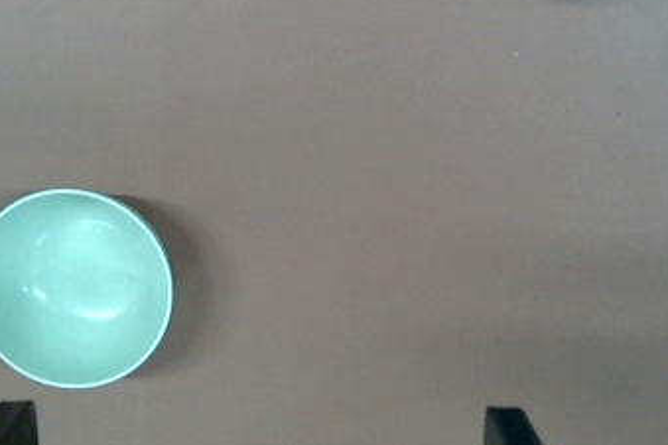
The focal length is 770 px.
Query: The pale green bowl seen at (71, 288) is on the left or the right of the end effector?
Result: left
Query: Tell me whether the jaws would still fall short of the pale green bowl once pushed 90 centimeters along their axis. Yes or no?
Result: no
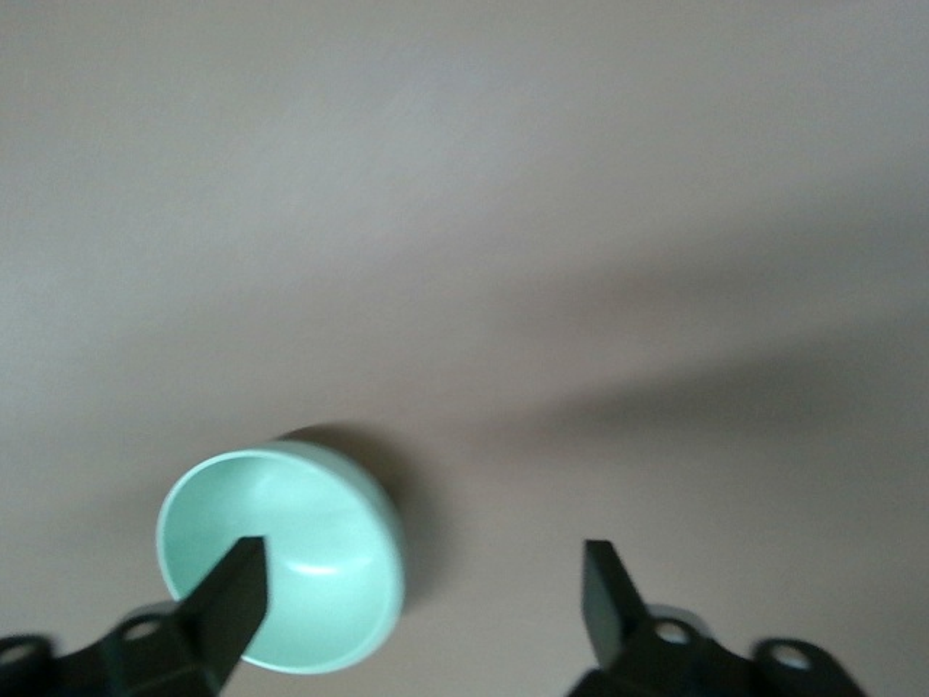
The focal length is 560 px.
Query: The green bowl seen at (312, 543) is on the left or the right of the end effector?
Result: left
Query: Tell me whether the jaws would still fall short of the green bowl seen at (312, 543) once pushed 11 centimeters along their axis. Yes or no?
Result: yes
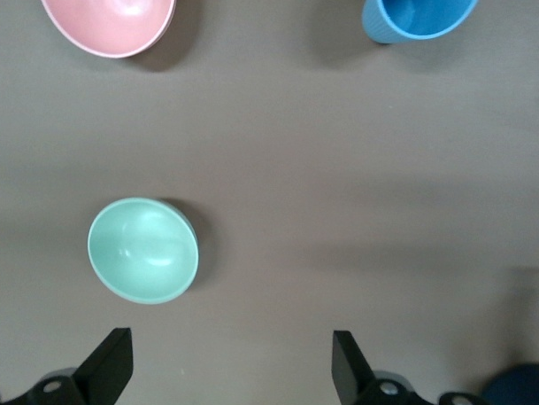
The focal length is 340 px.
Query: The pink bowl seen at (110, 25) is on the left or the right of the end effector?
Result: left
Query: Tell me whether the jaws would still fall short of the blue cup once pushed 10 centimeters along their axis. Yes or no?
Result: yes
